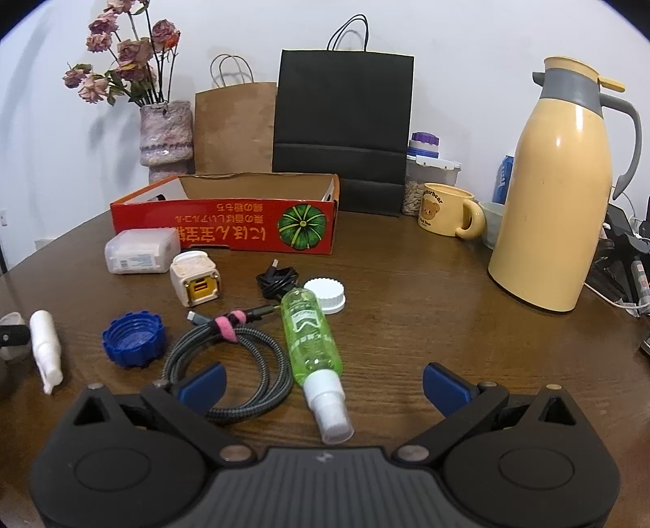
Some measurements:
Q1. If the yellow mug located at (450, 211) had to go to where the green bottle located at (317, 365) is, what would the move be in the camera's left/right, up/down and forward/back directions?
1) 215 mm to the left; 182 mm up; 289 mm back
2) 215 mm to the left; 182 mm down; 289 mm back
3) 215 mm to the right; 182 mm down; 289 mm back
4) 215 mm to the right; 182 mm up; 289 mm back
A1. 2

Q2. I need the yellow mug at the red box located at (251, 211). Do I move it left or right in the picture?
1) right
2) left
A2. 2

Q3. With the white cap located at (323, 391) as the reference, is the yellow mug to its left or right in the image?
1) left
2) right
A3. 2

